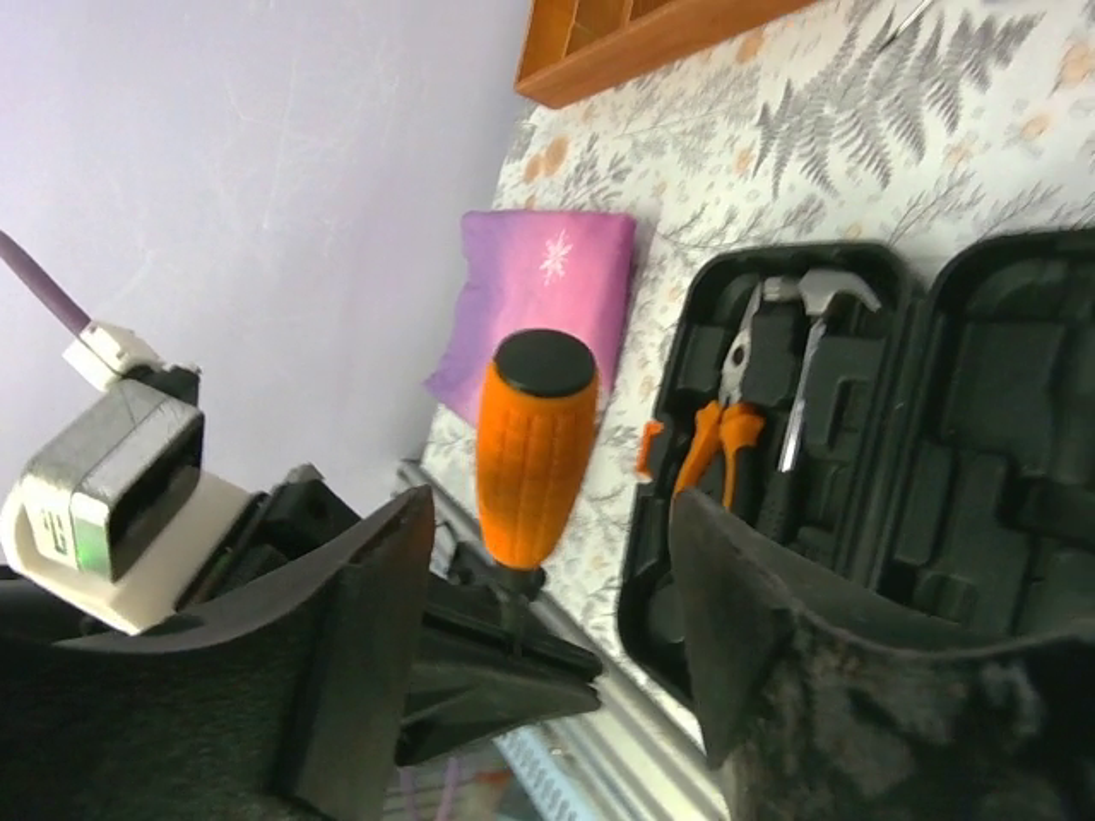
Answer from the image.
Q1. What gripper opening do I need for the orange handle @ (534,445)? Answer in millimetres.
A1. Close to 26 mm.

Q2. Which lies at the greater depth: the steel hammer @ (818,317) or the orange handle @ (534,445)?
A2. I'd go with the steel hammer.

Q3. Looking at this photo, what's the depth of the case @ (958,430)? Answer in millimetres.
A3. About 281 mm.

